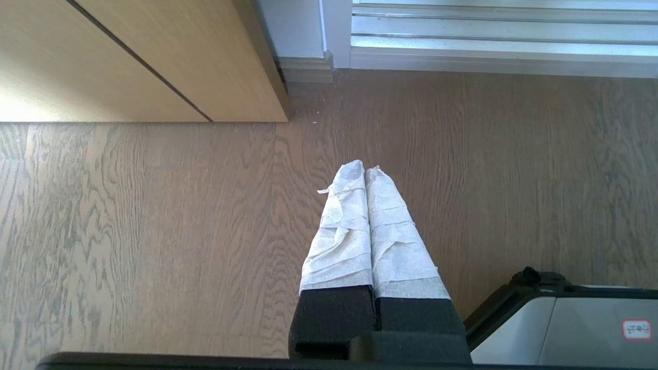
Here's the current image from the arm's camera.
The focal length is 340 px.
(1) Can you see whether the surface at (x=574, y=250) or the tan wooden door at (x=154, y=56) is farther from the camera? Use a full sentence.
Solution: Of the surface at (x=574, y=250) and the tan wooden door at (x=154, y=56), the one with the larger depth is the surface at (x=574, y=250).
